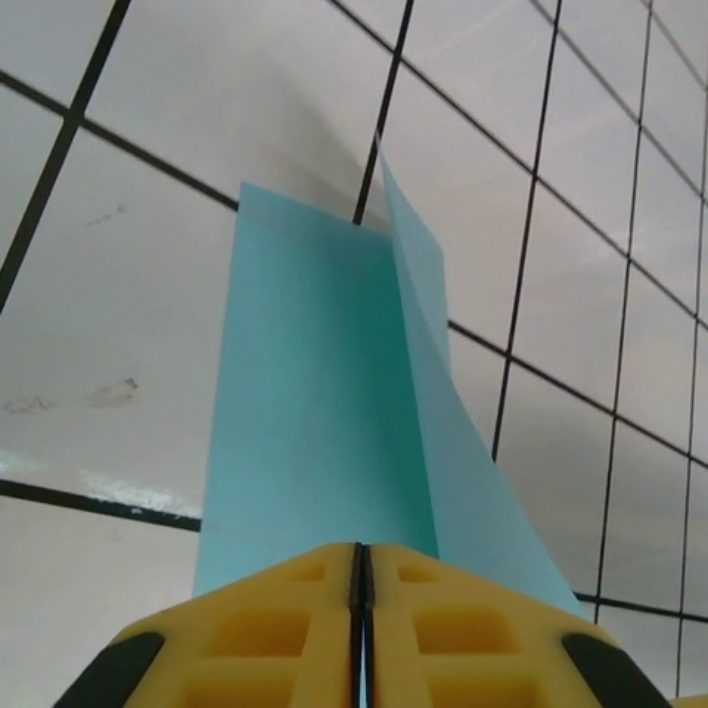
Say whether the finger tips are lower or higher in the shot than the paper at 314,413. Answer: lower
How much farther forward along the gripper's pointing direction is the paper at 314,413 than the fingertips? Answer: approx. 10.4 centimetres
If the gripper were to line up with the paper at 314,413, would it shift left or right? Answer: left
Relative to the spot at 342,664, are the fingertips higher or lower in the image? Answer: higher
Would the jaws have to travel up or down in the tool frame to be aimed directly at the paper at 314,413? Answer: down
